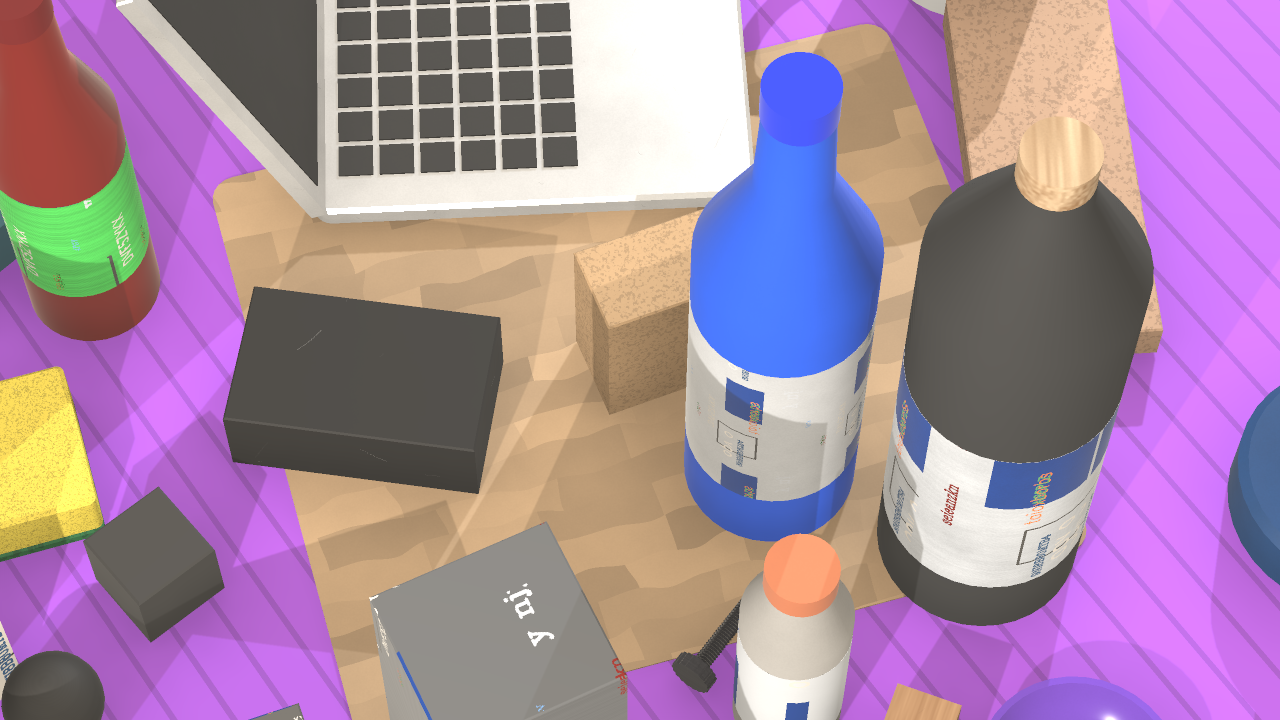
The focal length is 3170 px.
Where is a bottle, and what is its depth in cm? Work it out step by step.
Location: (1011, 379)
Opposite edges: (906, 339), (1120, 401)
Span in the image = sqrt((1120 - 906)**2 + (401 - 339)**2) = 223 px
Actual span ~ 8.6 cm
Depth = focal length * actual span / span in the image = 3170 * 8.6 / 223 = 122.3 cm
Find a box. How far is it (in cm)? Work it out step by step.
Location: (364, 389)
Opposite edges: (234, 372), (494, 406)
Span in the image = sqrt((494 - 234)**2 + (406 - 372)**2) = 262 px
Actual span ~ 11.4 cm
Depth = focal length * actual span / span in the image = 3170 * 11.4 / 262 = 137.9 cm
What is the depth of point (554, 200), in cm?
146.2
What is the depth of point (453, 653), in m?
1.150
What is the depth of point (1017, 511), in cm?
127.4
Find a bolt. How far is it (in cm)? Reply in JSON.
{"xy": [701, 663], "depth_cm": 134.3}
